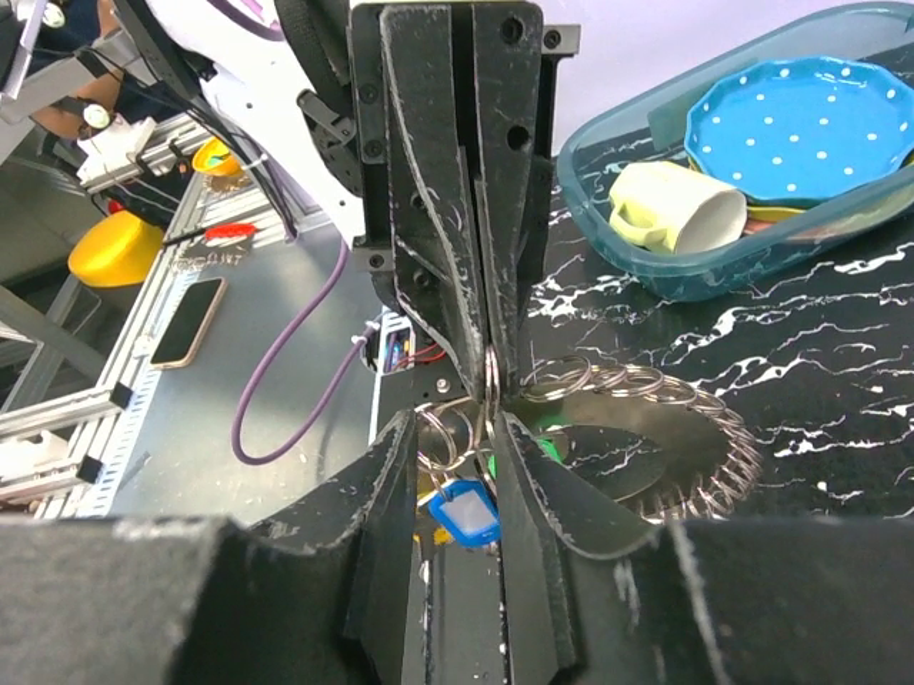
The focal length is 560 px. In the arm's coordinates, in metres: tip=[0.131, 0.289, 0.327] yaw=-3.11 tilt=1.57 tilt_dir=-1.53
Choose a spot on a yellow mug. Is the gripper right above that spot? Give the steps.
Yellow mug: pixel (671, 207)
Where the gripper would land: (615, 655)
Offset right in the picture ≈ 0.117 m
Offset up in the picture ≈ 0.323 m
Picture right, in the arm's axes = (cos(yaw), sin(yaw)) = (cos(-3.11), sin(-3.11)) = (-1.000, -0.032)
Picture up, in the arm's axes = (-sin(yaw), cos(yaw)) = (0.032, -1.000)
Move = offset right * picture right + offset up * picture up = 0.117 * (-1.000, -0.032) + 0.323 * (0.032, -1.000) = (-0.107, -0.327) m
Target = tip + move = (0.131, 0.289) + (-0.107, -0.327) = (0.024, -0.038) m
Length of the move = sqrt((-0.107)^2 + (-0.327)^2) = 0.344 m
Lined up (within 0.02 m)? 0.344 >= 0.02, so no
